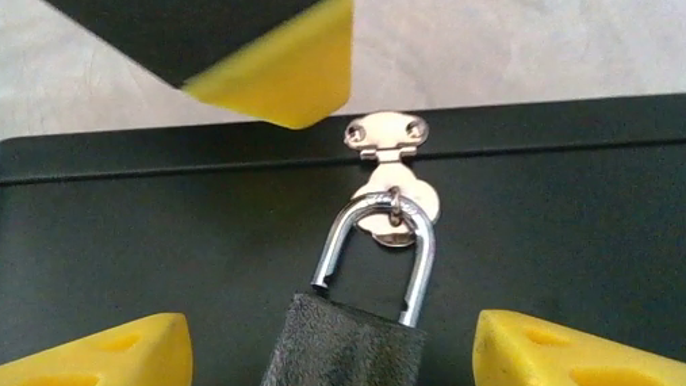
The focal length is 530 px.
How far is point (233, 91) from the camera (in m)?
0.100
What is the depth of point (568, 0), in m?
0.395
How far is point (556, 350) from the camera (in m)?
0.074
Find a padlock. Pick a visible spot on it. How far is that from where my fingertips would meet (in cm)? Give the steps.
Where the fingertips would meet: pixel (331, 340), depth ≈ 9.3 cm
Padlock: pixel (338, 381), depth ≈ 11.0 cm
Forward = object depth - fingertip depth = 11.0 - 9.3 = 1.7 cm
Right of the fingertips ≈ 0.2 cm
Down from the fingertips ≈ 1.5 cm
Distance = √(forward² + right² + down²) = √(1.7² + 0.2² + 1.5²) = 2.3 cm
